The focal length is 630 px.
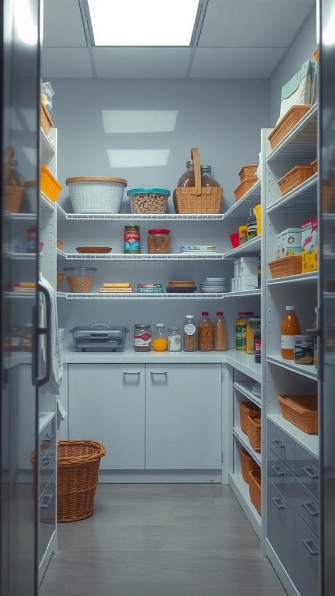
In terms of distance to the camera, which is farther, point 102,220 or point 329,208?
point 102,220

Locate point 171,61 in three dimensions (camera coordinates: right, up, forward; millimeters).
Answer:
(28, 1533, 4055)

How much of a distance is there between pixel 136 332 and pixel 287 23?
6.87 feet

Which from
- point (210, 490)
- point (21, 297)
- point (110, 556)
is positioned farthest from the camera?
point (210, 490)

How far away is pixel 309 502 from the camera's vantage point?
7.04ft

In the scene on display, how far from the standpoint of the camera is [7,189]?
1418 mm

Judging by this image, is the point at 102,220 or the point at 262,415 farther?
the point at 102,220

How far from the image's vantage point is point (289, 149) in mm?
2670

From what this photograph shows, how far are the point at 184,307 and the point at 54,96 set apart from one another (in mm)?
1714

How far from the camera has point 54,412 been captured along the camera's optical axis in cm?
276

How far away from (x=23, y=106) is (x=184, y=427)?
2725 mm

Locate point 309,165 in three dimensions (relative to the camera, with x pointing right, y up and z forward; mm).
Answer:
(641, 599, 2832)

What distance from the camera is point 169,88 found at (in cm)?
438

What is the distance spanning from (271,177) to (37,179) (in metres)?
1.51

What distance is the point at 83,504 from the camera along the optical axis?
10.7 feet

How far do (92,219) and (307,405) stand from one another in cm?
216

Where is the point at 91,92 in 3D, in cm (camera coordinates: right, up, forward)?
(-53, 143, 436)

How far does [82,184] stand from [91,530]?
2103mm

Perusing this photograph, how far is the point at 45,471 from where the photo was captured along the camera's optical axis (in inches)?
100

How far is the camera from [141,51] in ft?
12.8

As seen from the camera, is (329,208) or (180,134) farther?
(180,134)

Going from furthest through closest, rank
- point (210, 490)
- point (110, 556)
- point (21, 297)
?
point (210, 490)
point (110, 556)
point (21, 297)

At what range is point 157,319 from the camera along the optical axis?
439 centimetres
